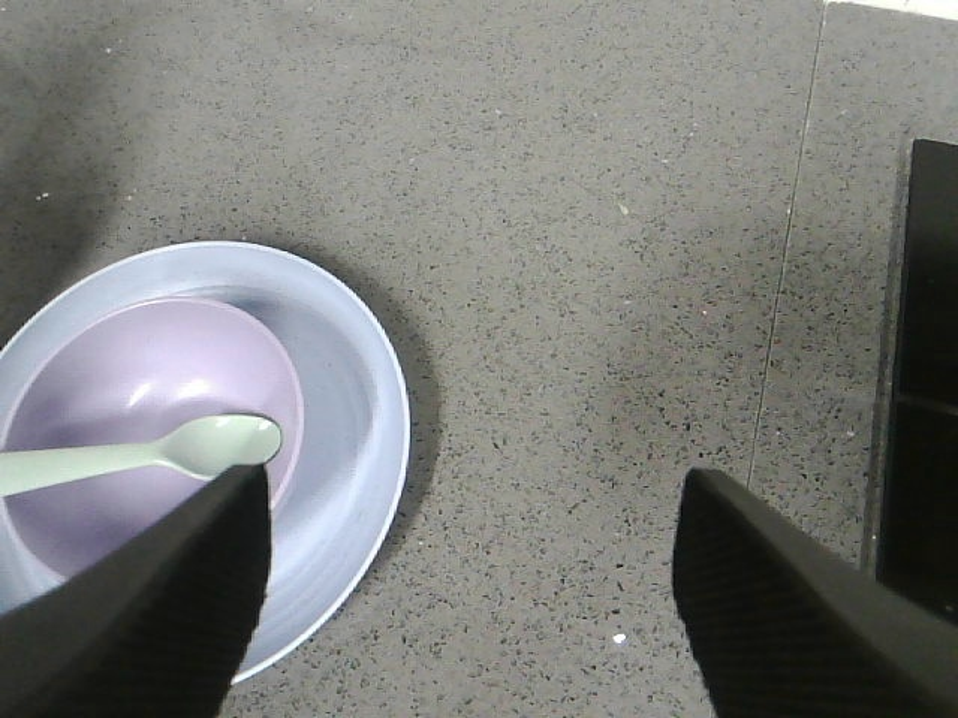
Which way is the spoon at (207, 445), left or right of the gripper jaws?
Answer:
The spoon at (207, 445) is positioned to the gripper's left.
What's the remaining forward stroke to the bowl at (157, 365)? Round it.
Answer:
The bowl at (157, 365) lies ahead of the gripper tips, along the gripper axis, by 25 cm.
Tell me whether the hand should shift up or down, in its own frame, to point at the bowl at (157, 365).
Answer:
In the gripper's own frame, the vertical direction toward the bowl at (157, 365) is down.
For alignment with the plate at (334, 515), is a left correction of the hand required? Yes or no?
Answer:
yes
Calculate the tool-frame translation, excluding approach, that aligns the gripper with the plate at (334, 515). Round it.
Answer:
To center the plate at (334, 515) on the tool axis, the gripper moves 7 cm to the left and 14 cm down.
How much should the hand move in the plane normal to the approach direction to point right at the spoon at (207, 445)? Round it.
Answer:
The alignment correction needed for the spoon at (207, 445) in the tool frame is 13 cm to the left and 11 cm down.
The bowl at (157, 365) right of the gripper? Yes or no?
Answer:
no
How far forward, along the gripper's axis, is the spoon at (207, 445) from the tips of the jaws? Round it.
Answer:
The forward distance from the fingertips along the gripper's pointing direction to the spoon at (207, 445) is 22 cm.
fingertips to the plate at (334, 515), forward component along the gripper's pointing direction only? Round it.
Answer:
Projected onto the approach axis, the distance from the fingertips to the plate at (334, 515) comes to 20 cm.
